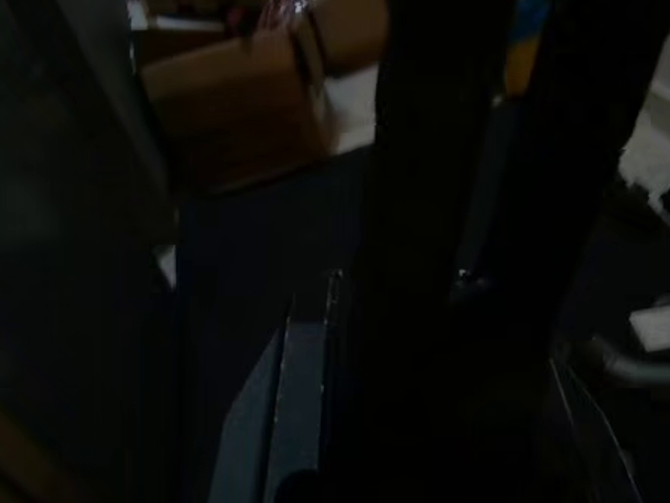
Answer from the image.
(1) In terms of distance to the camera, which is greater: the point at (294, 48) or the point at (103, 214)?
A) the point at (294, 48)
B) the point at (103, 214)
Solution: A
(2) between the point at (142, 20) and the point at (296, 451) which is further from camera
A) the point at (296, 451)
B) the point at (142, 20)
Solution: B
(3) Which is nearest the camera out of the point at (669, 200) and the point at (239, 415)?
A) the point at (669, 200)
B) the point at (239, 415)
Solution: B
